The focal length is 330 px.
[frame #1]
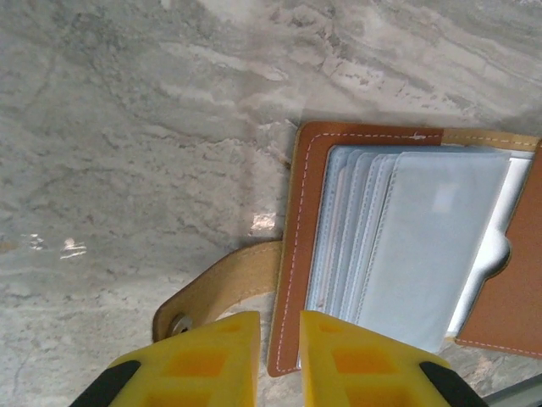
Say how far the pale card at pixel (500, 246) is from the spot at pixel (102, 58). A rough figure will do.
16 centimeters
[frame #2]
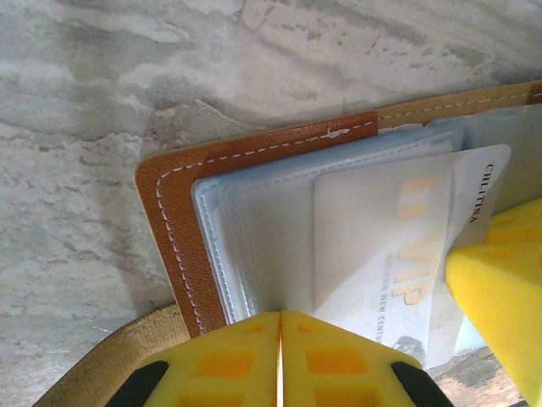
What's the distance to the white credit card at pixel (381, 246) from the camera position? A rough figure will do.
9 centimeters
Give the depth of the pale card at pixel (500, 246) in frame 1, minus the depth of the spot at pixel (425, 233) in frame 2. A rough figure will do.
5 centimeters
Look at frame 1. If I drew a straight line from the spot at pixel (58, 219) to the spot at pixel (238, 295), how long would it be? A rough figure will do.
6 centimeters
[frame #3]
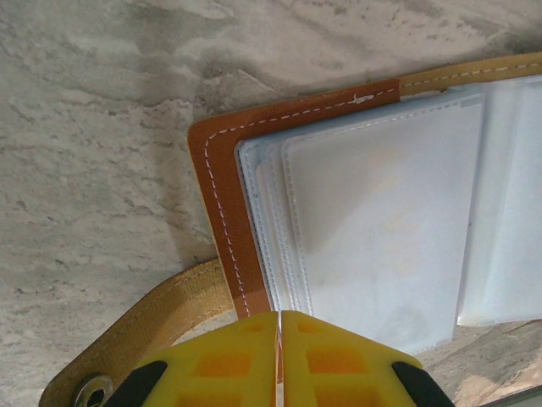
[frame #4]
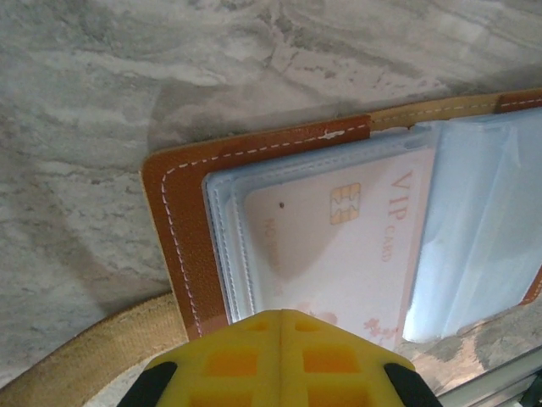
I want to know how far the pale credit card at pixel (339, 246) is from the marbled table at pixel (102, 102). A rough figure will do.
7 centimeters
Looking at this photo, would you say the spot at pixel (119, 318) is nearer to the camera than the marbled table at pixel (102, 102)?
nope
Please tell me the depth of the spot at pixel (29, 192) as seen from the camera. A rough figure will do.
7 centimeters
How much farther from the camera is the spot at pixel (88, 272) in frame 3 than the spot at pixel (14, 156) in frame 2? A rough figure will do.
3 centimeters
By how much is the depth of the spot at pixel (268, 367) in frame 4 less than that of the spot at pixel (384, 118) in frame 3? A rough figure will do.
2 centimeters
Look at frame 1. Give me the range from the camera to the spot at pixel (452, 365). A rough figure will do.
20 centimeters
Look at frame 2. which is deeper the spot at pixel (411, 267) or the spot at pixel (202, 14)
the spot at pixel (411, 267)
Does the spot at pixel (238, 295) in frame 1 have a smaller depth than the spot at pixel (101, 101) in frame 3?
nope
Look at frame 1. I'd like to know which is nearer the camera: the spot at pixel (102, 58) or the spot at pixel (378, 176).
the spot at pixel (102, 58)
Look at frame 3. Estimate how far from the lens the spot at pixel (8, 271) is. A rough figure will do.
9 centimeters
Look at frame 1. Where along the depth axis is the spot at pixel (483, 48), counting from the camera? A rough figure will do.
11 centimeters
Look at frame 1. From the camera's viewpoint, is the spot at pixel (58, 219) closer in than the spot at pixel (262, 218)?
yep
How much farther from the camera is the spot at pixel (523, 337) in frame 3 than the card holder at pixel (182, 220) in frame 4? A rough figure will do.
9 centimeters
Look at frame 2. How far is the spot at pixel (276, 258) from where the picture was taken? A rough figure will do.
8 centimeters
